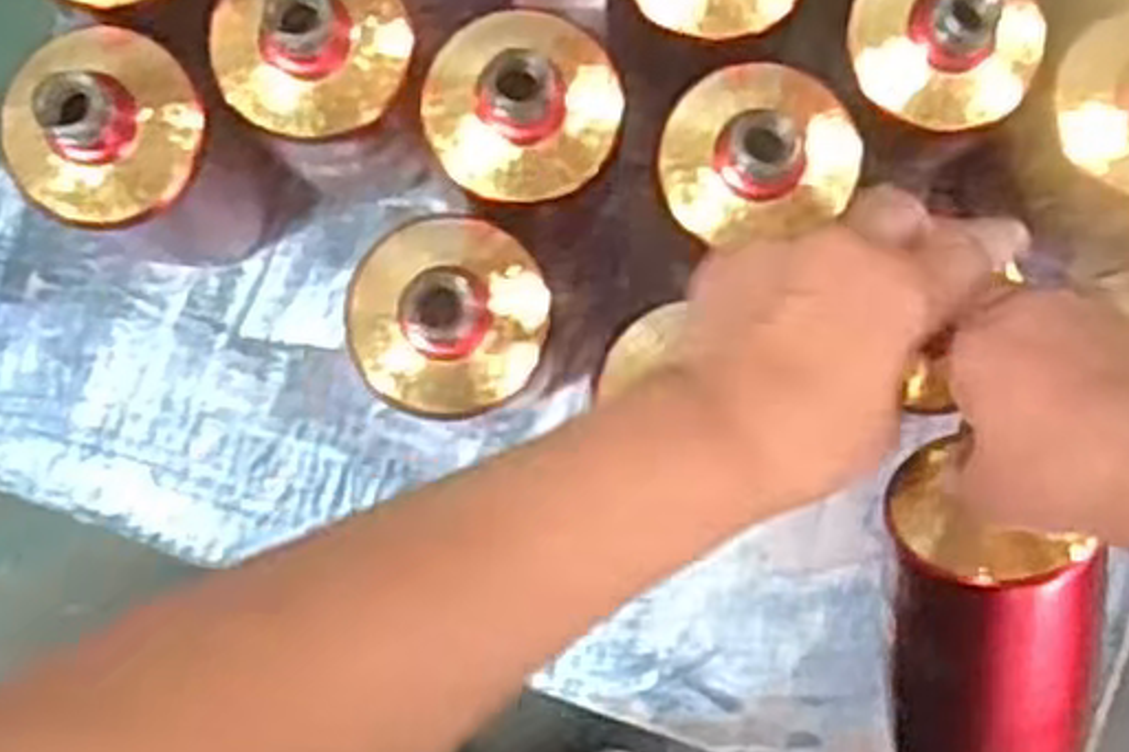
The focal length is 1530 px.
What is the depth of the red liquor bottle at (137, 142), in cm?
63.7
